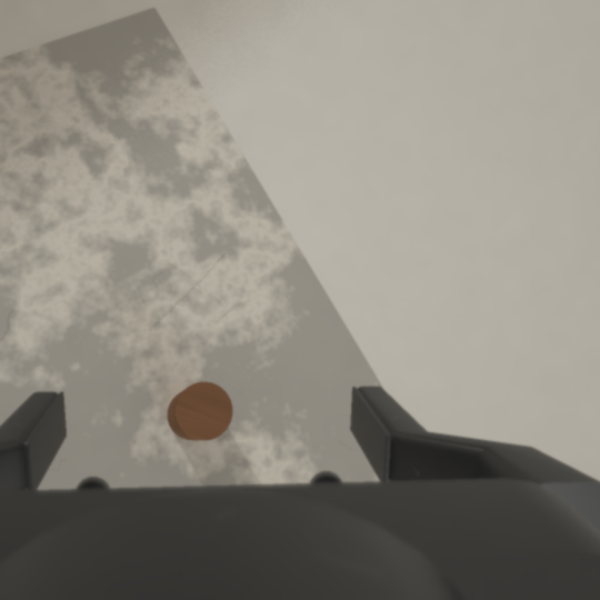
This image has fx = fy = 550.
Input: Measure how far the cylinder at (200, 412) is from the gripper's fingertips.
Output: 74 mm
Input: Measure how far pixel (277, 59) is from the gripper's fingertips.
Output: 231 mm
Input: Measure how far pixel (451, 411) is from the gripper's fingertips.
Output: 178 mm
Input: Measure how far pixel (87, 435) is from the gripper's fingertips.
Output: 115 mm
